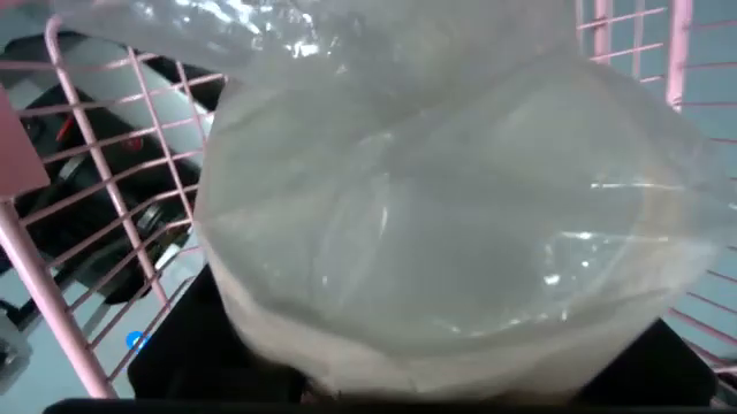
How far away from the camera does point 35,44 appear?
0.580 meters

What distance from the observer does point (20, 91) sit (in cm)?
60.4

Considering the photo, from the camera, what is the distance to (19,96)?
23.95 inches
